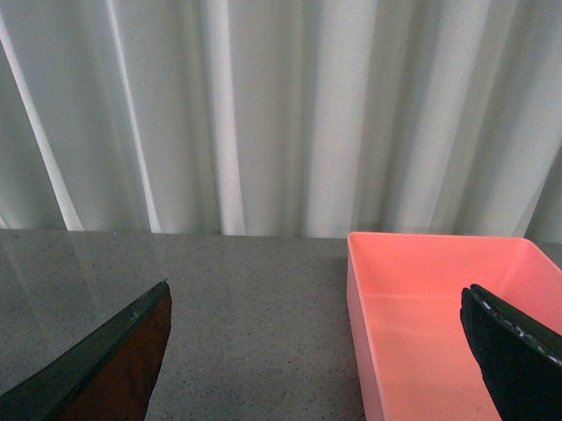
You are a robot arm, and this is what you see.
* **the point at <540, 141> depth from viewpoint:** 0.534 m.
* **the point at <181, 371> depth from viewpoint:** 0.404 m.
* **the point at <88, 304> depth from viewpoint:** 0.498 m.
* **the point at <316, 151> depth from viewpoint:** 0.584 m.
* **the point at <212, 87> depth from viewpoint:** 0.535 m.
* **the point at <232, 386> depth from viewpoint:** 0.388 m.
